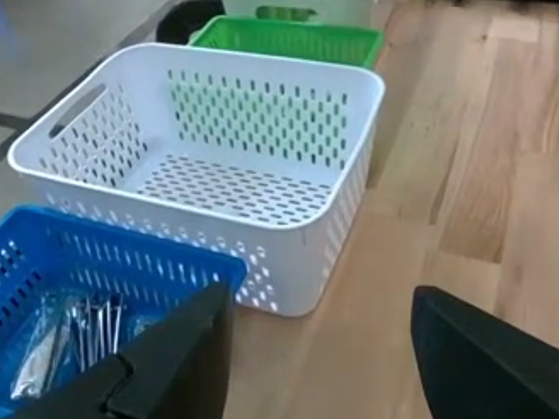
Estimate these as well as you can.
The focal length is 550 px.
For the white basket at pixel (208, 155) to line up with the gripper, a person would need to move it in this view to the right.
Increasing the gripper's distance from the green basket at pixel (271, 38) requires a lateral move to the right.
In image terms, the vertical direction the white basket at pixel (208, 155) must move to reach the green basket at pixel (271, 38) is up.
